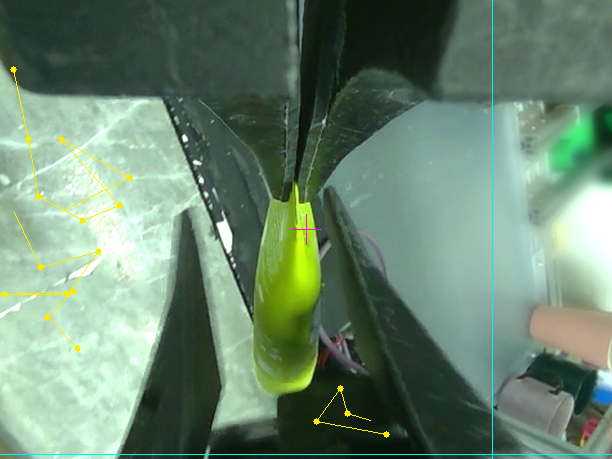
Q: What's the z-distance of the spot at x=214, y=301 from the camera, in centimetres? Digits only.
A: 46.5
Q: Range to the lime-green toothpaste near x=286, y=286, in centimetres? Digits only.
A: 16.3
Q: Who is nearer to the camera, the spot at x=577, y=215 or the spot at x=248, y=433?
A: spot at x=248, y=433
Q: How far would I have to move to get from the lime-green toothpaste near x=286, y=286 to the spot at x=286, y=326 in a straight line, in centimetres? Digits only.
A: 2.0
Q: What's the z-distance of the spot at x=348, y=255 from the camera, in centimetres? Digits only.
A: 17.6
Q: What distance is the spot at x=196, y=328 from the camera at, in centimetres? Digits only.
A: 15.9
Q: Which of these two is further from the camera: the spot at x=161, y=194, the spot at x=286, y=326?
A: spot at x=161, y=194
